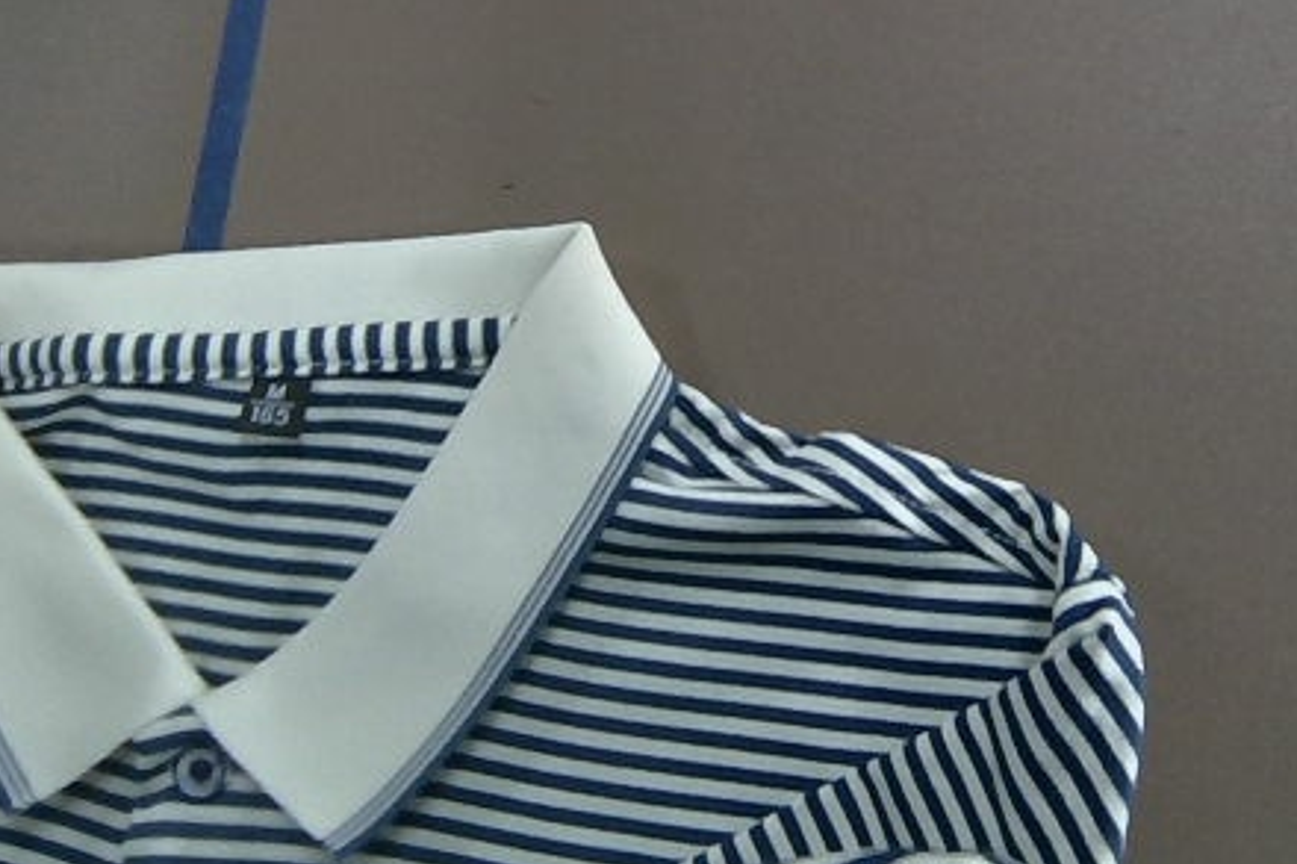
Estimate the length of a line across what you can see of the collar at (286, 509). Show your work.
True size ≈ 12.7 cm
Edges: (269, 248), (308, 834)
Size in pixels = √((308 - 269)² + (834 - 248)²) = 587 px
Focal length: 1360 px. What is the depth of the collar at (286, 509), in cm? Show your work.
Distance from the camera = focal length × true size / size in pixels = 1360 × 12.7 / 587 = 29.4 cm
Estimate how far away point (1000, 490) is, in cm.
27.6
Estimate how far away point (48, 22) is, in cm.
34.5
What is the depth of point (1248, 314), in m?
0.28
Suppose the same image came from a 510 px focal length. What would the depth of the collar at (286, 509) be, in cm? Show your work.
Distance from the camera = focal length × true size / size in pixels = 510 × 12.7 / 587 = 11.0 cm
